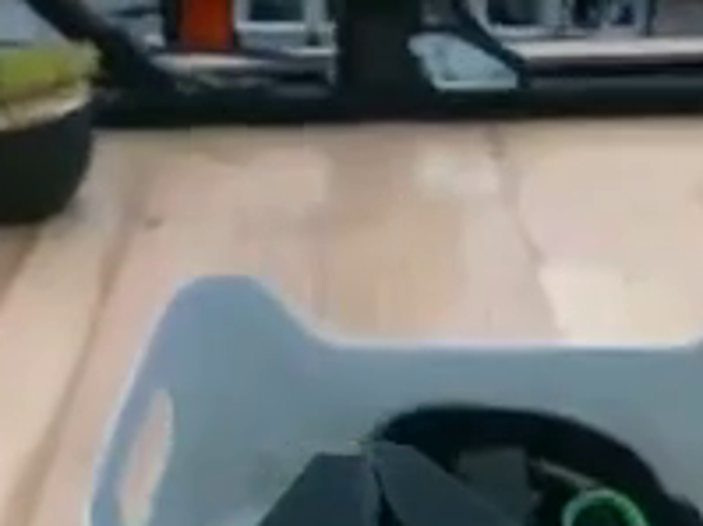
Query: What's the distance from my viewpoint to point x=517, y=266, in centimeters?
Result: 51.6 cm
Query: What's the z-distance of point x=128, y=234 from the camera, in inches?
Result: 21.7 in
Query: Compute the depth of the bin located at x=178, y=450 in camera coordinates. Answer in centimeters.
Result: 31.0 cm
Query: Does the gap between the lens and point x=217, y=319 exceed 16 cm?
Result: Yes
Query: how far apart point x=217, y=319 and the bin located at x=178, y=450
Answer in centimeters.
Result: 3.9 cm
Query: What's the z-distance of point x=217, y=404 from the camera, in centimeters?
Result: 33.0 cm
